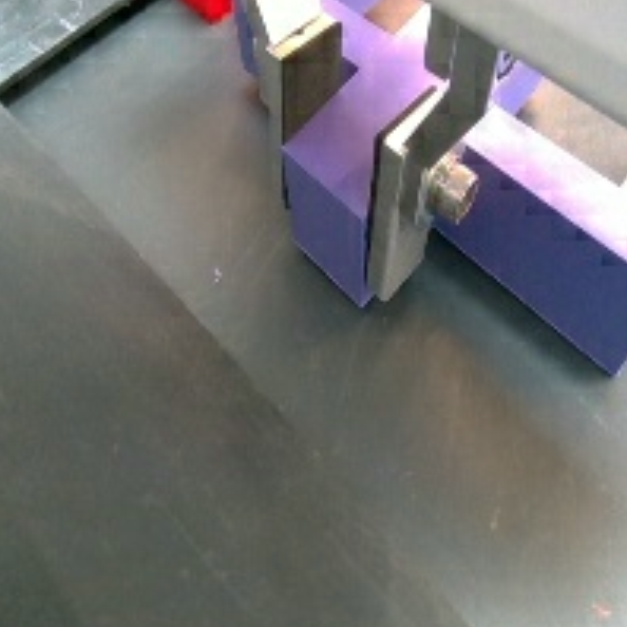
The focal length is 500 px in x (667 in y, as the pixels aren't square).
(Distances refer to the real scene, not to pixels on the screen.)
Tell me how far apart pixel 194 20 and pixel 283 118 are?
113mm

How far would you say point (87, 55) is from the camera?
224mm

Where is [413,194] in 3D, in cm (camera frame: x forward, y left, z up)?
(11.7, -2.4, 2.1)

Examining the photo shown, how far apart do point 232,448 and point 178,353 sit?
0.03m

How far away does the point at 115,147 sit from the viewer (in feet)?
0.63

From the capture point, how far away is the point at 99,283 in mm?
127

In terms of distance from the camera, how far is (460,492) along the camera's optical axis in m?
0.12

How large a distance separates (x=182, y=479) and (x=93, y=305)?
0.155 ft

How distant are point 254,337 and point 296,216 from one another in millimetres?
31

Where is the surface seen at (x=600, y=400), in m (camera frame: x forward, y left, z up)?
(0.131, -0.077, -0.017)

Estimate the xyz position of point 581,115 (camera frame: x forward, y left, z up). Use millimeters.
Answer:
(183, -99, 55)

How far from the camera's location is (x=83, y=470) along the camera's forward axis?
77 mm

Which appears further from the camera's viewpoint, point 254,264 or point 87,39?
point 87,39

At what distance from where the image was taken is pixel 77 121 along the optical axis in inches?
7.96

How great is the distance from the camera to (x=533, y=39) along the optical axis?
0.213 ft

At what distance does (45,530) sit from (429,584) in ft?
0.27

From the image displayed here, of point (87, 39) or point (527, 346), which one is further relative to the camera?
point (87, 39)

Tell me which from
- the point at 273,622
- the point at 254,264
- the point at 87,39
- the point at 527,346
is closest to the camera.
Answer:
the point at 273,622

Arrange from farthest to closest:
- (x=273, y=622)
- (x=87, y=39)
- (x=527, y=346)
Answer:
1. (x=87, y=39)
2. (x=527, y=346)
3. (x=273, y=622)

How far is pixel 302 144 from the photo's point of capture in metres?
0.14

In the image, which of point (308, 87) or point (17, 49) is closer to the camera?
point (308, 87)

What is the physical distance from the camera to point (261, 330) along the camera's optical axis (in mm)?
149

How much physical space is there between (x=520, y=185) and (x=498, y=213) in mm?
11
